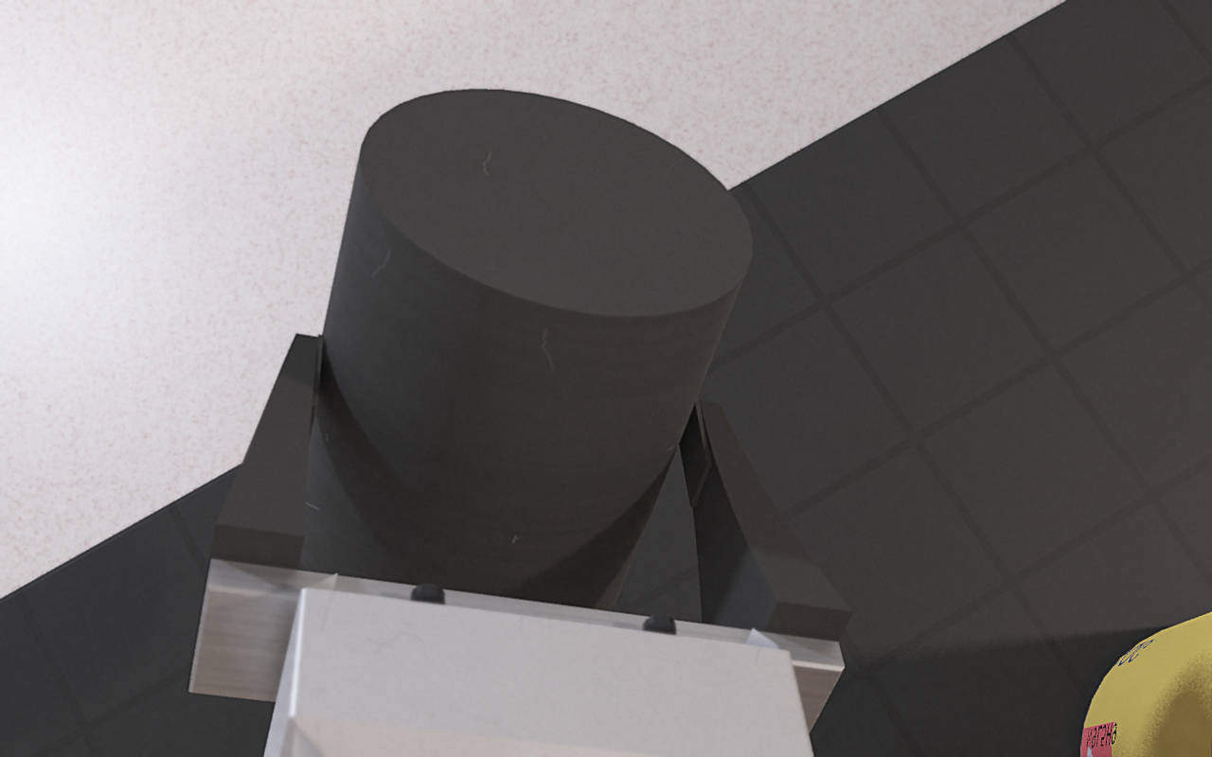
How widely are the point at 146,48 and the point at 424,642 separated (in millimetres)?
1127

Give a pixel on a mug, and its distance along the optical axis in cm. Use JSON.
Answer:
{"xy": [513, 345], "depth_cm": 24.5}

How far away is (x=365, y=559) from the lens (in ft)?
0.916

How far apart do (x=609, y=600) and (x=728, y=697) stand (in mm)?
86

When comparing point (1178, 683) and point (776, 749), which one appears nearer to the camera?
point (776, 749)

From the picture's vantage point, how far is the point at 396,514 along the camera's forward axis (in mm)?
270

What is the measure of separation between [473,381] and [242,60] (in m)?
1.054

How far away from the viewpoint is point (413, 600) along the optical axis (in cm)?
22.1

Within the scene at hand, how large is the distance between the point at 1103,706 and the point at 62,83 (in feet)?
3.467

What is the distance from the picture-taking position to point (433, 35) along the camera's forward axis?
1244mm

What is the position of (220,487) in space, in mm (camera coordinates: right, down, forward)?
(-102, 29, 419)

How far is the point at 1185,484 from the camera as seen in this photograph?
0.417 meters

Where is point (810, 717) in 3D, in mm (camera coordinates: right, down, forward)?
(31, 52, 243)

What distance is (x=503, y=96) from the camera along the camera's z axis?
11.37 inches

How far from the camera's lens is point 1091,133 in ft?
1.459

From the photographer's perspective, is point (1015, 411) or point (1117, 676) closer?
point (1117, 676)

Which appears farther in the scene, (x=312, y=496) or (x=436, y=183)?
(x=312, y=496)

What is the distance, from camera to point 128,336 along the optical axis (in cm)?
117.8
